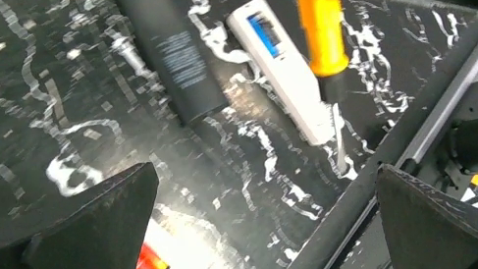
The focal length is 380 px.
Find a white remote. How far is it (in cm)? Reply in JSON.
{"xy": [254, 25], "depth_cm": 35.2}
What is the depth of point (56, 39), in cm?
29.2
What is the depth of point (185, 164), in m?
0.32
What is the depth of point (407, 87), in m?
0.46
